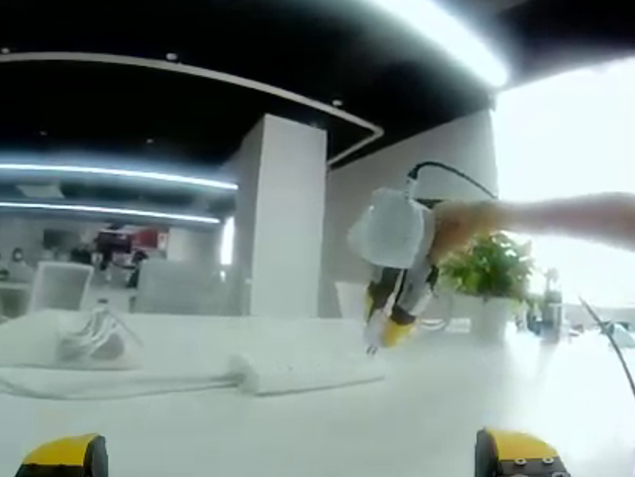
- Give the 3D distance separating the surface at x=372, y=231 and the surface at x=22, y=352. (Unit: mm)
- About 480 mm, straight-line.
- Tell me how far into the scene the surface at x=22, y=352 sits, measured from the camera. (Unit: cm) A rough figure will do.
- The surface at x=22, y=352 sits about 30 cm away.
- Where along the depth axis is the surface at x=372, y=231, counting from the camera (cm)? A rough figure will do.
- The surface at x=372, y=231 sits about 34 cm away.
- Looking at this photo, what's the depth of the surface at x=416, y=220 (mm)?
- Looks like 321 mm.
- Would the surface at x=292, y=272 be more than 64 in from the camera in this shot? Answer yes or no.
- yes
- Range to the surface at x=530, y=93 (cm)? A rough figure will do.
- 218 cm from the camera.
